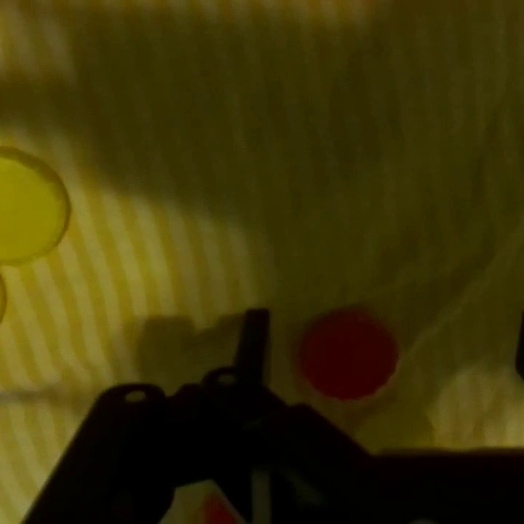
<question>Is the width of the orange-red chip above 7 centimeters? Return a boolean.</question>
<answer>false</answer>
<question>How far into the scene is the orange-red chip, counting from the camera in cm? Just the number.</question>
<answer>17.3</answer>
